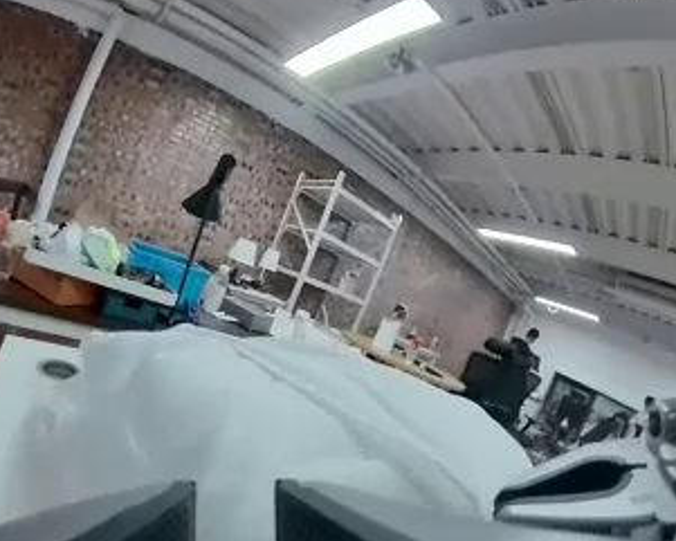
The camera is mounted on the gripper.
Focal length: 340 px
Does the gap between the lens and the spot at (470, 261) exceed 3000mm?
yep
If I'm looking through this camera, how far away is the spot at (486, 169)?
approx. 370.1cm
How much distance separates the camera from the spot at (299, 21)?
approx. 255.3cm
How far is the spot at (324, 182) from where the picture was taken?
approx. 321.3cm
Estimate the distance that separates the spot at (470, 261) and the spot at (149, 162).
approx. 509.7cm
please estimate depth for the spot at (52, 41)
approx. 184.3cm
